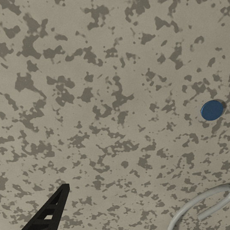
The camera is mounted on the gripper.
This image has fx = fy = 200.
The segment joining pixel column 52, row 118 and the coin @ column 212, row 110 has a length of 13.9 centimetres.
Checking the coin @ column 212, row 110 against pixel column 10, row 13, the farther from the camera turns out to be the coin @ column 212, row 110.
Between pixel column 40, row 110 and pixel column 1, row 134, the distance is 4.4 centimetres.
The depth of pixel column 219, row 71 is 16.0 centimetres.
Pixel column 40, row 110 appears at a camera distance of 17.7 centimetres.
The distance from the camera to pixel column 33, row 92 comes out to 17.0 centimetres.
